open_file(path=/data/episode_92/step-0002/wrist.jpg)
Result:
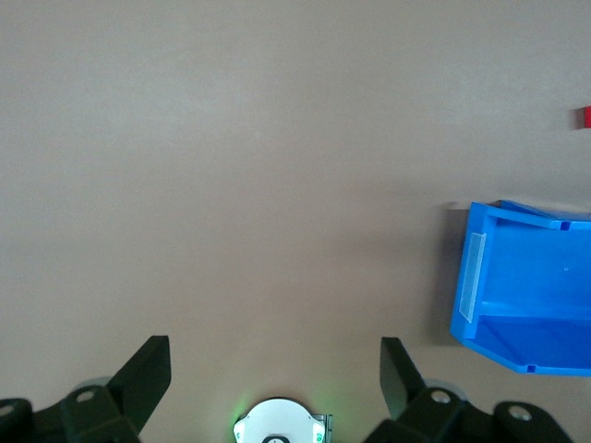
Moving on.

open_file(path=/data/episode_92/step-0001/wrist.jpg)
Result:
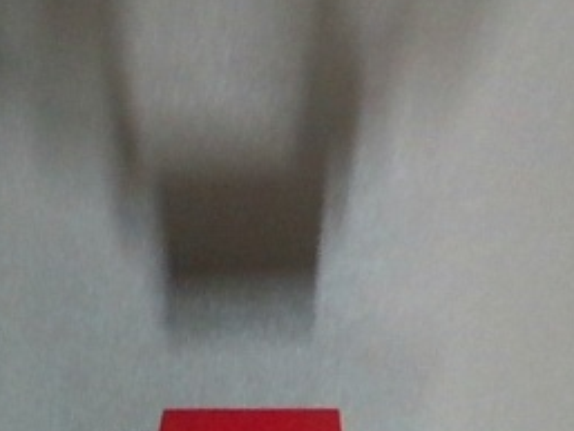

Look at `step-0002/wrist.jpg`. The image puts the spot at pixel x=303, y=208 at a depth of 63.5 cm.
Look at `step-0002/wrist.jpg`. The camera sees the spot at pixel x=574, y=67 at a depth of 57.3 cm.
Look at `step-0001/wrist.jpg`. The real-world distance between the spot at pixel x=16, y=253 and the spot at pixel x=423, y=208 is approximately 9.6 cm.
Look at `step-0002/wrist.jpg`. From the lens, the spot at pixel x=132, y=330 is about 69.9 cm away.
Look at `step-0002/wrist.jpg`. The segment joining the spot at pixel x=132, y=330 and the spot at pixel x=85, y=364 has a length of 13.0 cm.
